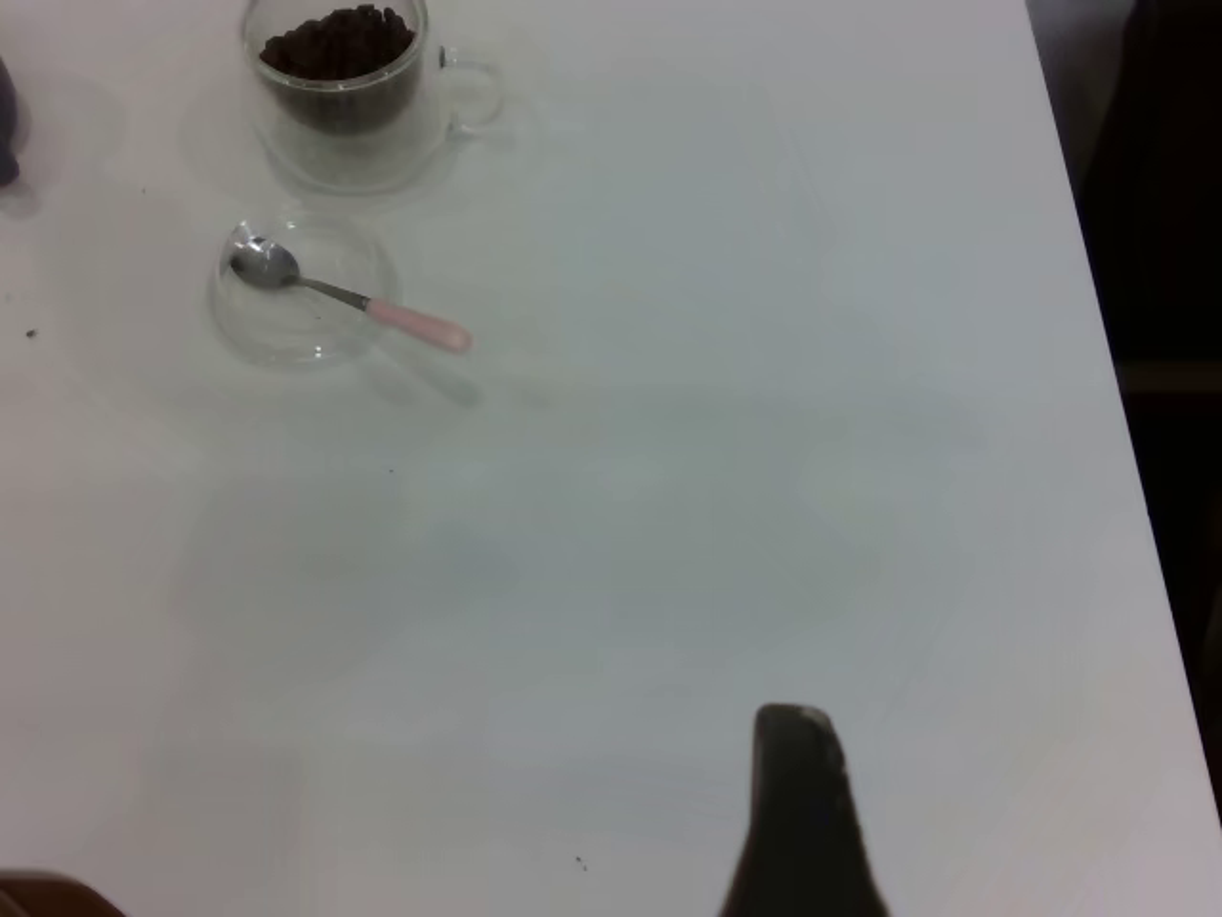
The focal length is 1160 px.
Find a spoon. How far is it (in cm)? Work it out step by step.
Location: (260, 262)
Opposite edges: (233, 250), (461, 353)
Apparent size = sqrt((461 - 233)^2 + (353 - 250)^2) = 250 px
True size ≈ 12.4 cm
Depth = focal length * true size / apparent size = 1160 * 12.4 / 250 = 57.5 cm
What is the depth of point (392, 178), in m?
0.603
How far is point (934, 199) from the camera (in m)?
0.611
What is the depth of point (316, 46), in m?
0.560
